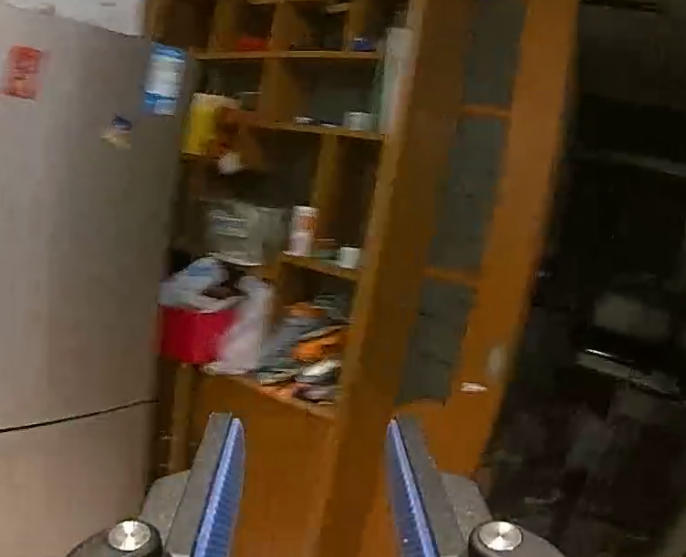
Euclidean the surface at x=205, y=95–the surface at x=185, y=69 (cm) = 33.9
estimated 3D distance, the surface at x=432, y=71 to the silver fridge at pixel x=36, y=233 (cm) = 81.1
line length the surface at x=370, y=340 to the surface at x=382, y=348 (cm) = 5.2
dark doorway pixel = x=640, y=261
